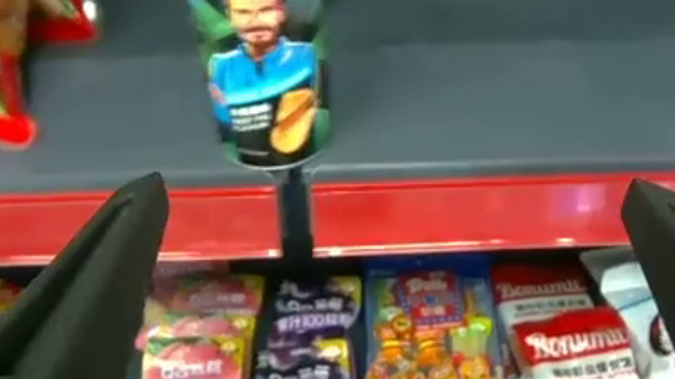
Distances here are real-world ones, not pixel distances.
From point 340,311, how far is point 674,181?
47.6cm

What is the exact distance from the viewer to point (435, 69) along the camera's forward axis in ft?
1.329

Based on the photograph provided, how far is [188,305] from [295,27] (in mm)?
530

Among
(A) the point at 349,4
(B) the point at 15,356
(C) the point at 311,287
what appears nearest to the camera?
(B) the point at 15,356

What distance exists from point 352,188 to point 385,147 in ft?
0.117

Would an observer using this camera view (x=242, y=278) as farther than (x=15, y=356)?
Yes

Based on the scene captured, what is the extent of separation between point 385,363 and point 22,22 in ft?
1.559

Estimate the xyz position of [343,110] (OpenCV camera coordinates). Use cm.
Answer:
(0.4, -4.8, 36.9)

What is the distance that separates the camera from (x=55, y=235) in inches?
13.13

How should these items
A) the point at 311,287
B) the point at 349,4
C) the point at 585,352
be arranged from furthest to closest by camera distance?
1. the point at 311,287
2. the point at 585,352
3. the point at 349,4

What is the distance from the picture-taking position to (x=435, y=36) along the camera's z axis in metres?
0.440

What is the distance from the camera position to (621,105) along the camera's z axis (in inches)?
14.29

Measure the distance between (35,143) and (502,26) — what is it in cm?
33.1

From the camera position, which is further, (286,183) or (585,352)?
(585,352)

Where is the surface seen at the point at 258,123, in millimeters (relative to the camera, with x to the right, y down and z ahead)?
(-40, -33, 309)

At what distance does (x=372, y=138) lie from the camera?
345 mm

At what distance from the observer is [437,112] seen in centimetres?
36.3

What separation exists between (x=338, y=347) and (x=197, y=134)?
0.408 meters

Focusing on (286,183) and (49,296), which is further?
(286,183)

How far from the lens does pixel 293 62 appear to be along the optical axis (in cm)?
29.3

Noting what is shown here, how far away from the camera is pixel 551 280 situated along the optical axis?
74.8 centimetres

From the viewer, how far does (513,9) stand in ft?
1.546

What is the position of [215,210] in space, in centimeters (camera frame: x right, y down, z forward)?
(-6.6, 1.2, 32.6)
